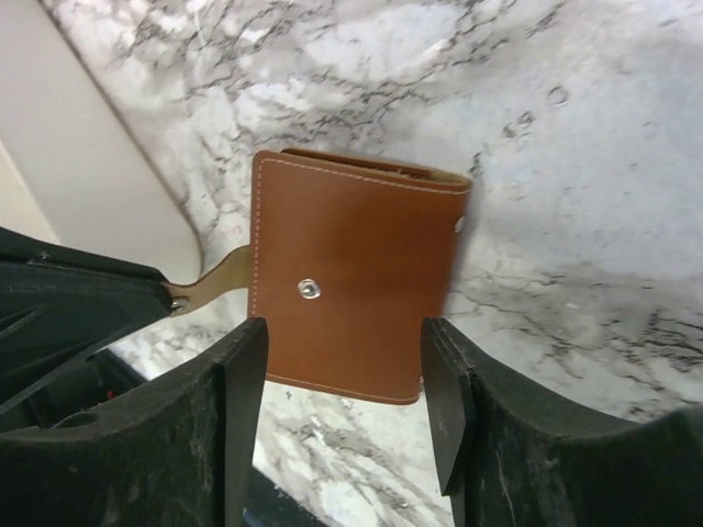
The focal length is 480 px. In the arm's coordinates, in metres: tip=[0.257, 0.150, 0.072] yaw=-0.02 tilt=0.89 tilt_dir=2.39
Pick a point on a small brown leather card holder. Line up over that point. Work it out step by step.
Small brown leather card holder: at (355, 219)
Where the gripper would land: (432, 284)
Error right in the picture ≈ -0.021 m
Error up in the picture ≈ 0.026 m
Picture right, in the arm's axes = (cos(yaw), sin(yaw)) = (cos(-0.02), sin(-0.02)) = (1.000, -0.020)
Picture up, in the arm's axes = (-sin(yaw), cos(yaw)) = (0.020, 1.000)
Move = error right · picture right + error up · picture up = -0.021 · (1.000, -0.020) + 0.026 · (0.020, 1.000) = (-0.020, 0.026) m
Goal = tip + move = (0.257, 0.150) + (-0.020, 0.026) = (0.237, 0.176) m
Distance to move = √((-0.020)² + 0.026²) = 0.033 m
Lined up to begin with (within 0.02 m)? 0.033 ≥ 0.02, so no
